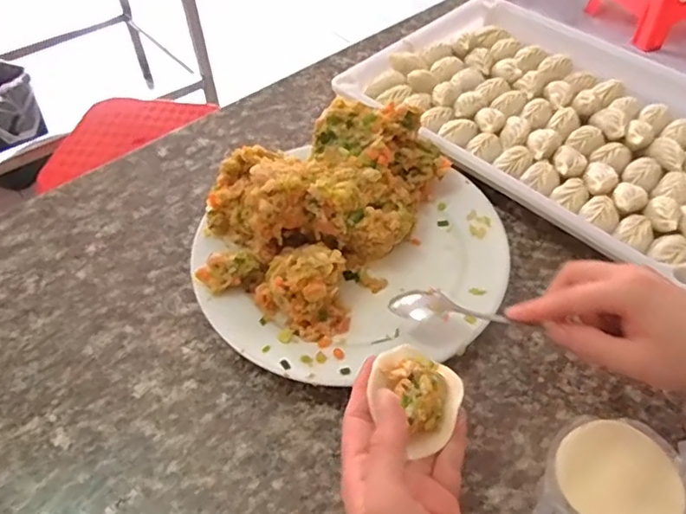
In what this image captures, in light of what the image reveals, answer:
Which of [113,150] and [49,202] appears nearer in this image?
[49,202]

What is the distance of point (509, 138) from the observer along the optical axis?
1.719ft

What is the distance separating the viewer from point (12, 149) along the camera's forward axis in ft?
4.68

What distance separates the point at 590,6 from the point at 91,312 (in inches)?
92.48

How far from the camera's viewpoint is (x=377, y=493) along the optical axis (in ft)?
0.90

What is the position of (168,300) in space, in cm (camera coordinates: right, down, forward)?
(-13.9, 3.5, 47.1)

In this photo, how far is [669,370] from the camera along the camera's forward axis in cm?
32.8

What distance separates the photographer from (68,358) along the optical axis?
44.2 cm

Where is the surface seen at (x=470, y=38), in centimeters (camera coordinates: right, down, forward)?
(13.8, -23.6, 62.1)

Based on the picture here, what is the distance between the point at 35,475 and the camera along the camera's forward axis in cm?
38.6

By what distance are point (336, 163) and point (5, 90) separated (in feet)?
4.38

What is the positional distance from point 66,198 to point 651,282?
490mm

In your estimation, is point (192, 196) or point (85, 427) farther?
point (192, 196)

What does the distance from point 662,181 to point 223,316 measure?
382 millimetres

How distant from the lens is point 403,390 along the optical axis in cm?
34.0

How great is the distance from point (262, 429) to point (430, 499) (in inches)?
5.22

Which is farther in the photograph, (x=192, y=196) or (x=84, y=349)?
(x=192, y=196)

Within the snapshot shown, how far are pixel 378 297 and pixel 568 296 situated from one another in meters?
0.15

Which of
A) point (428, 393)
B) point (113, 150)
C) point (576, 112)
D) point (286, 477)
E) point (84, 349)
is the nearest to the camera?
point (428, 393)

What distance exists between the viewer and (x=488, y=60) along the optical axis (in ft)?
2.00

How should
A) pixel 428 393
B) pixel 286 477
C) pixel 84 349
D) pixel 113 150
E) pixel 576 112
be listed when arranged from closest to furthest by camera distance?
1. pixel 428 393
2. pixel 286 477
3. pixel 84 349
4. pixel 576 112
5. pixel 113 150

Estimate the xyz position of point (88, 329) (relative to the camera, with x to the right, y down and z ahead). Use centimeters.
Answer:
(-19.6, 5.6, 45.8)

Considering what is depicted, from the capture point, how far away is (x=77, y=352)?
44.4cm
